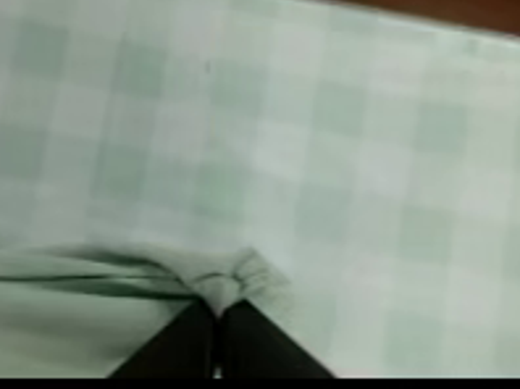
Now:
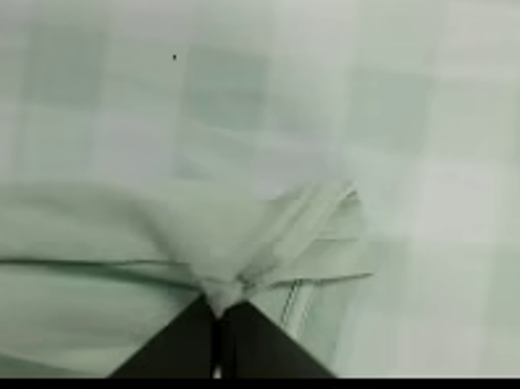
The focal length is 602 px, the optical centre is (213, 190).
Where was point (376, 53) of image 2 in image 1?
[331, 58]
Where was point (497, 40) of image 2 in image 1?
[403, 55]
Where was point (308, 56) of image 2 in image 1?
[290, 57]
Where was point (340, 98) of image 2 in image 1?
[308, 83]
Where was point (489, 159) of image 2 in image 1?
[398, 123]
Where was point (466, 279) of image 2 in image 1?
[383, 195]
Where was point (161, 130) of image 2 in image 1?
[198, 96]
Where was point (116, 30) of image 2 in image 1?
[174, 36]
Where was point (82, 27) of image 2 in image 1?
[153, 33]
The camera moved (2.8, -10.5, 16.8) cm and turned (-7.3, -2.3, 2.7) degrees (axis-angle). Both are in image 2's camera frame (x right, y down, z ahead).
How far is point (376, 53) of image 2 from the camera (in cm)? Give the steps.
In image 1: (331, 58)
Lens distortion: small
With the camera's turn undone = (331, 58) rotated by (7.3, 2.3, -2.7) degrees = (353, -33)
Shift in y = -33 − 53 = -86 px
Pixels from centre = -33 − 190 = -223 px
Depth = (focal length × move down − pixels from centre × move ahead) / shift = (602 × (-10.5) − (-223) × 16.8) / (-86) = (-6321 − (-3746.4)) / (-86) = -2574.6 / (-86) = 29.9 cm
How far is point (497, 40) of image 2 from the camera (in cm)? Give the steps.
In image 1: (403, 55)
Lens distortion: small
With the camera's turn undone = (403, 55) rotated by (7.3, 2.3, -2.7) degrees = (429, -41)
Shift in y = -41 − 40 = -81 px
Pixels from centre = -41 − 190 = -231 px
Depth = (focal length × move down − pixels from centre × move ahead) / shift = (602 × (-10.5) − (-231) × 16.8) / (-81) = (-6321 − (-3880.8)) / (-81) = -2440.2 / (-81) = 30.1 cm
